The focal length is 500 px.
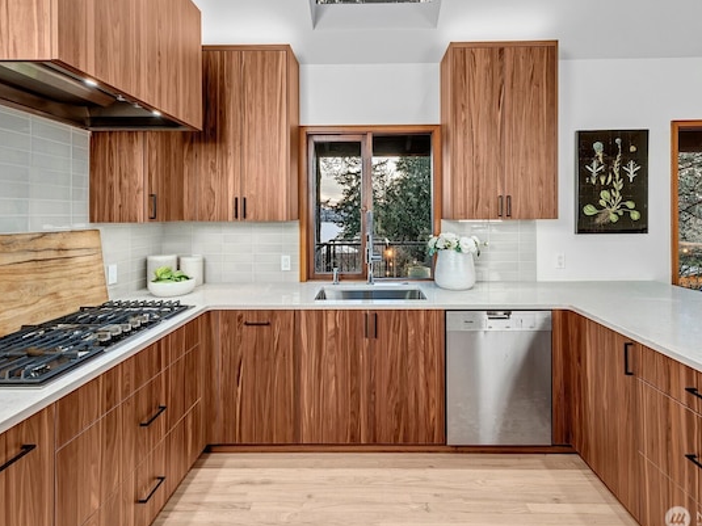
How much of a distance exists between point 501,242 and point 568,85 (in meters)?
1.17

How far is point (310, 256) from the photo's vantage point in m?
3.69

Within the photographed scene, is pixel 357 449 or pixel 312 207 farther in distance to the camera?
pixel 312 207

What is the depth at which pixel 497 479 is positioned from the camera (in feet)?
8.53

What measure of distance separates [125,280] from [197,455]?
1.13 m

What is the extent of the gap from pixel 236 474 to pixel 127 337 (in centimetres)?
110

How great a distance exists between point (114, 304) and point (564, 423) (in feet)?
8.26

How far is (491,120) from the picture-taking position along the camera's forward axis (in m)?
3.12

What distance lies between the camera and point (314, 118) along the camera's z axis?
3583mm

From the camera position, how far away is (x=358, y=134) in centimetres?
363

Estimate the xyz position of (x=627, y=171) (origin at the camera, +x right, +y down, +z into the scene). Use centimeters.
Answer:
(192, -64, 343)

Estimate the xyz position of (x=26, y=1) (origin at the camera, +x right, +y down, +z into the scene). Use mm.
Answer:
(-987, -797, 1560)

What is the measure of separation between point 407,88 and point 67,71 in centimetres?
235

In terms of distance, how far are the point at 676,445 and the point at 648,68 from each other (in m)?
2.73

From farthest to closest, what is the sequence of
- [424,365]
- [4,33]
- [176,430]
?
[424,365] > [176,430] > [4,33]

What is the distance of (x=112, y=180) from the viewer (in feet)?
9.25

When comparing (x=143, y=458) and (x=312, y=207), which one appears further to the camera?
(x=312, y=207)

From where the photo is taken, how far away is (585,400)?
103 inches

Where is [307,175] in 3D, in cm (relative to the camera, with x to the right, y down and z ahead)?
(-31, -63, 364)

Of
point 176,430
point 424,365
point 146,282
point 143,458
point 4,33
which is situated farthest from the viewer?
point 146,282

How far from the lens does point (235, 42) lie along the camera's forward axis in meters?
3.29

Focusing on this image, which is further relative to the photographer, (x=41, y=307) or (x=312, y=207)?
(x=312, y=207)

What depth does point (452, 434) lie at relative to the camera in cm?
285
